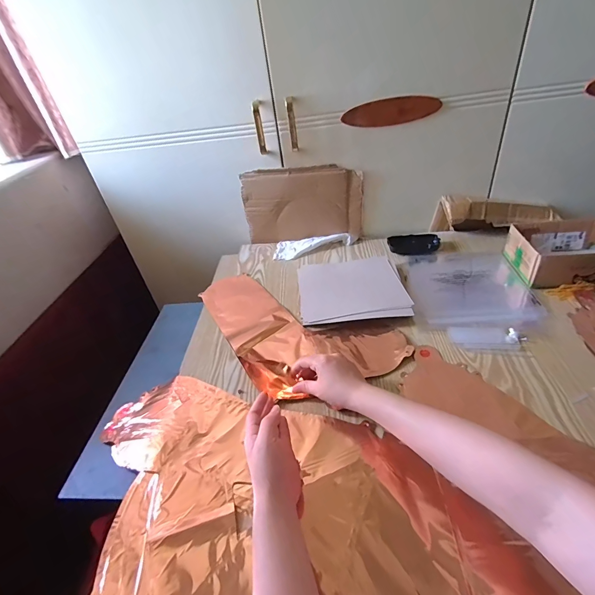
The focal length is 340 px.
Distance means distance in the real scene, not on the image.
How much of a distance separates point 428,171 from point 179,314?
0.658 metres

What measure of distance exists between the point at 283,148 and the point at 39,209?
22.64 inches

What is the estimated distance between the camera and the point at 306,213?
82.9 centimetres

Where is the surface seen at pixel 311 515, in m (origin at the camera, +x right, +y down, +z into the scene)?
(0.016, 0.244, 0.385)

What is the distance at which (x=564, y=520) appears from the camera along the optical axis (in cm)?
26.7

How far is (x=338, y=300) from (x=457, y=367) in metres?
0.241

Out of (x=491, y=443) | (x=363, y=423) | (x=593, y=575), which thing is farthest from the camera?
(x=363, y=423)

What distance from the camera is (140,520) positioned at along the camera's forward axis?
0.408 metres

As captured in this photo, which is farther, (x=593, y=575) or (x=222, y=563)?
(x=222, y=563)

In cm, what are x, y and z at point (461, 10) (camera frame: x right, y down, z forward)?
(28.3, -49.8, 59.6)

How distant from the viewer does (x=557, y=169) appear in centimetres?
96.2

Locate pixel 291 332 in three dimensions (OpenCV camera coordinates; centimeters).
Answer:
(-1.1, 6.3, 62.7)

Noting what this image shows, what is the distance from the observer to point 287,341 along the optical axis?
61.1 centimetres

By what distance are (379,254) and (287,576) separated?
24.73 inches

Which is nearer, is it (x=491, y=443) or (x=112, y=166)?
(x=491, y=443)

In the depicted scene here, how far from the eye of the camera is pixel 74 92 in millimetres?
754

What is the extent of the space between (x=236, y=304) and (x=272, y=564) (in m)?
0.472

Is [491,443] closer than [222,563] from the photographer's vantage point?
Yes

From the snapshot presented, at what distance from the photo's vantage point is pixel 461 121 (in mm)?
711

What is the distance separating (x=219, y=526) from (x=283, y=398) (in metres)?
0.180

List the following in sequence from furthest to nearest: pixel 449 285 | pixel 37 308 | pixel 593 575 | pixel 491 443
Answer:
1. pixel 37 308
2. pixel 449 285
3. pixel 491 443
4. pixel 593 575

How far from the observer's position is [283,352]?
1.953ft

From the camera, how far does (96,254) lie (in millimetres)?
926
